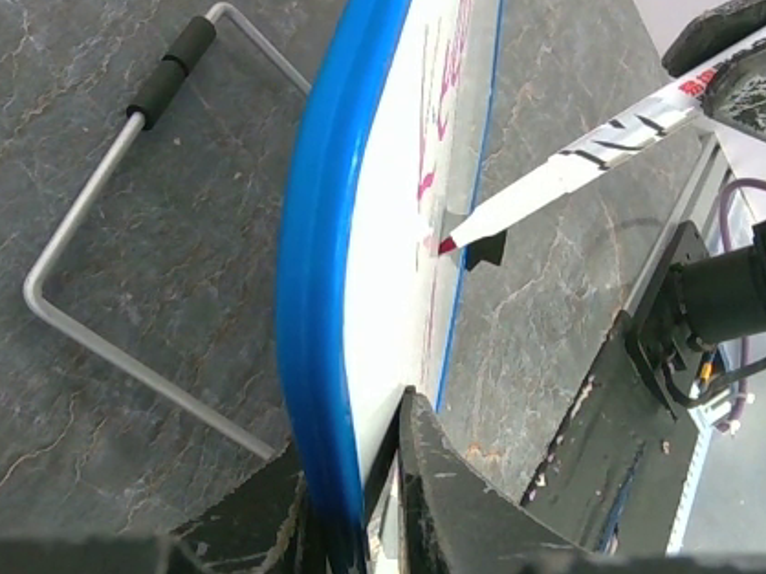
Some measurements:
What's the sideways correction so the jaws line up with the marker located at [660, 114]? 68 millimeters to the right.
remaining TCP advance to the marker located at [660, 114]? 60 millimeters.
